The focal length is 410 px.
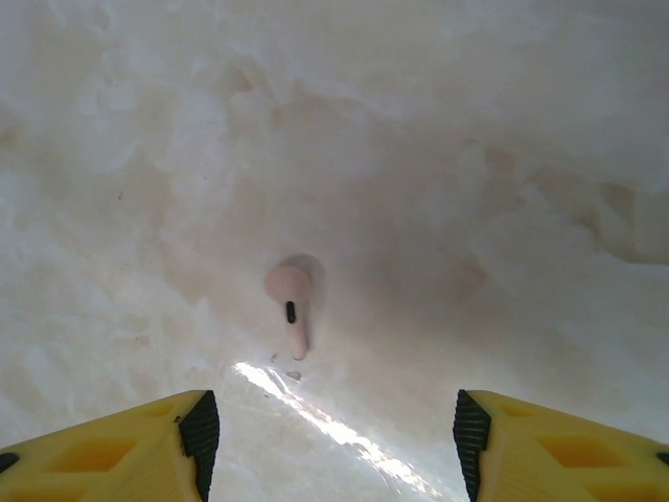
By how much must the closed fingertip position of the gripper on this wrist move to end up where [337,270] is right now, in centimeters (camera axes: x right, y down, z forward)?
(0.0, -3.0, 5.2)

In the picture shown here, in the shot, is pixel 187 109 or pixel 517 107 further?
pixel 187 109

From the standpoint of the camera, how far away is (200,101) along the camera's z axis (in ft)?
0.510

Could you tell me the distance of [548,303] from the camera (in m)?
0.130

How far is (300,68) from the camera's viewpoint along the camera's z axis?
0.146 meters

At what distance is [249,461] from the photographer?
157 mm

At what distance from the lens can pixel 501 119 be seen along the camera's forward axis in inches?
5.14

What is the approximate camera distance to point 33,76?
0.173 m

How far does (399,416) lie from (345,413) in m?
0.019

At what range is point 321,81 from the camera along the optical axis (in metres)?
0.144

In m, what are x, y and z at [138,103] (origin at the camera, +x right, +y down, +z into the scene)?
(-0.078, -0.060, 0.162)

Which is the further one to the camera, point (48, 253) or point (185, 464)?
point (48, 253)

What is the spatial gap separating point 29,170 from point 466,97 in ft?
0.593

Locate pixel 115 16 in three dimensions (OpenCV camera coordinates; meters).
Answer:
(-0.088, -0.096, 0.163)

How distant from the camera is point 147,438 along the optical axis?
0.068m

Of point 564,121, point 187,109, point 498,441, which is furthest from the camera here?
point 187,109

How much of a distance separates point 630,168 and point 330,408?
12.4cm

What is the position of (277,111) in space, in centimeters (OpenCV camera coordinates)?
(-2.1, -5.2, 14.8)

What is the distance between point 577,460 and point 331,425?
93 millimetres

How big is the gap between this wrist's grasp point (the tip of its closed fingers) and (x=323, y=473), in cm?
7.2

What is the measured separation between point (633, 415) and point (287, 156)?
140mm

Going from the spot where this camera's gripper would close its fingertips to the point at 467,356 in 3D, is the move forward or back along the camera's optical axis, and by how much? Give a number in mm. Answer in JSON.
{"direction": "forward", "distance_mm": 43}

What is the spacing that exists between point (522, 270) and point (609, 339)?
0.109 feet

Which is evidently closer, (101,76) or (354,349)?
(354,349)

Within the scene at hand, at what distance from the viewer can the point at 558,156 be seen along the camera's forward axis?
5.00 inches

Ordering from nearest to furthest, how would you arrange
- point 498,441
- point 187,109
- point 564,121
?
point 498,441 → point 564,121 → point 187,109

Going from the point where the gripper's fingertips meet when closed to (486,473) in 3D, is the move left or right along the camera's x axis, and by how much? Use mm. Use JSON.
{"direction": "right", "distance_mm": 28}
